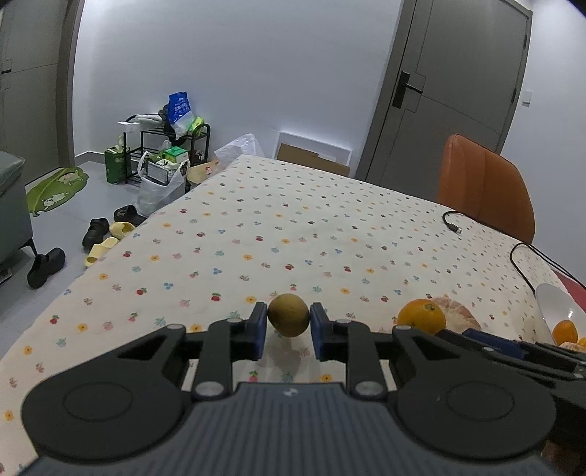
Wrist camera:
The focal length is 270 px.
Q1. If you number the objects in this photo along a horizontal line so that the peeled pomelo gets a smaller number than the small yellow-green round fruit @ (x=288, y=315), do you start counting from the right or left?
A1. right

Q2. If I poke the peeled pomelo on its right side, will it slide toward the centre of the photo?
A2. yes

